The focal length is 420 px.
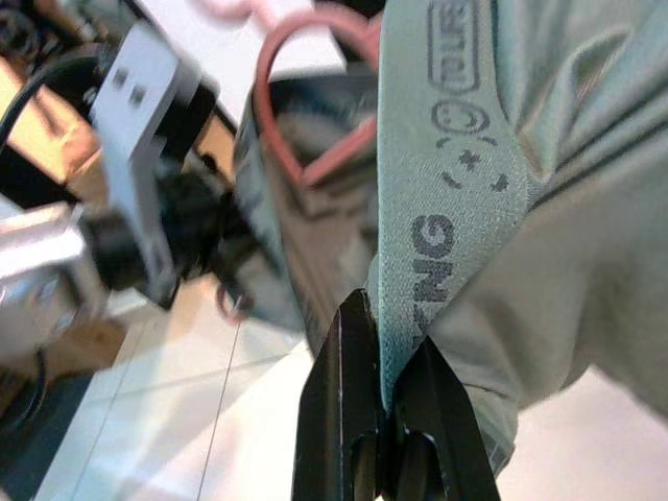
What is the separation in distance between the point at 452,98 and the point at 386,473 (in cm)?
8.4

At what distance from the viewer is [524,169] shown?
0.085 metres

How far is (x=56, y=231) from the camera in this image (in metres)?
0.212

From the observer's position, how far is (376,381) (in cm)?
7.2

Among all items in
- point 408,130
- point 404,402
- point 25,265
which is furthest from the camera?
point 25,265

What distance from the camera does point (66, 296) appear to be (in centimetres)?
21.4

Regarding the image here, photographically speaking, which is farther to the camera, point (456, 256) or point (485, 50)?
point (485, 50)

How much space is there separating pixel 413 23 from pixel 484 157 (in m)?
0.045

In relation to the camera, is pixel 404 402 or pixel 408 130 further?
pixel 408 130

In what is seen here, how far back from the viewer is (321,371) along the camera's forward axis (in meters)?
0.073

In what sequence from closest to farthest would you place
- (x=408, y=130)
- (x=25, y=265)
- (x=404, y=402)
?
(x=404, y=402), (x=408, y=130), (x=25, y=265)

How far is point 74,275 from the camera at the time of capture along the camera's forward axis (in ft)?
0.702

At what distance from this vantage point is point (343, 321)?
82mm

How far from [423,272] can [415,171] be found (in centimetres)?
2.4

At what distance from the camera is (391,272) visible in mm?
77

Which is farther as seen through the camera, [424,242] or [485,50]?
[485,50]

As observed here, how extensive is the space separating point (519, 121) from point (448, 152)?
0.032 m

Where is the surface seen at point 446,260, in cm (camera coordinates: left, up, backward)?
(-2.0, -0.3, -7.6)

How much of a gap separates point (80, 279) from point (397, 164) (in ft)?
0.636

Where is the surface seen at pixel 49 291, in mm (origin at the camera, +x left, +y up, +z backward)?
(142, -23, -208)

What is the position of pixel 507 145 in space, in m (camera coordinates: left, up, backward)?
(-0.038, 0.022, -0.091)

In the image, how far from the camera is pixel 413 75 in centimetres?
10.7

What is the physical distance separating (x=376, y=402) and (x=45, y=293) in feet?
0.667
